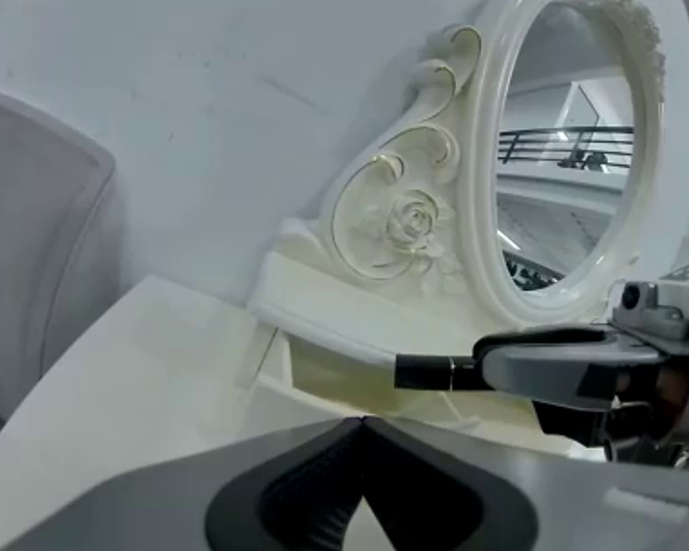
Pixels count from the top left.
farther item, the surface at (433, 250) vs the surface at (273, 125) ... surface at (433, 250)
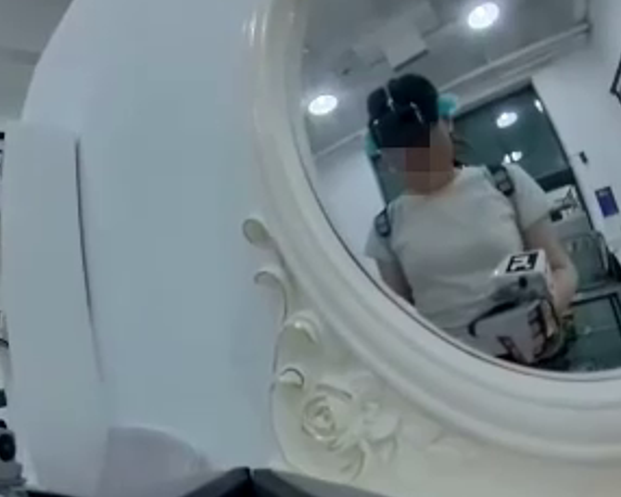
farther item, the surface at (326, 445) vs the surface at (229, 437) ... surface at (229, 437)
